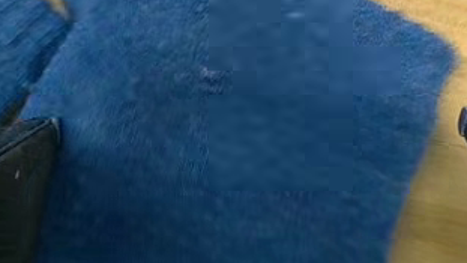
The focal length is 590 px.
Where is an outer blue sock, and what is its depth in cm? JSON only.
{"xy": [244, 104], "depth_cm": 10.8}
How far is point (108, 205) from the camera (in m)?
0.099
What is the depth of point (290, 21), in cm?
11.5
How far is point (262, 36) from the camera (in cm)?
11.4
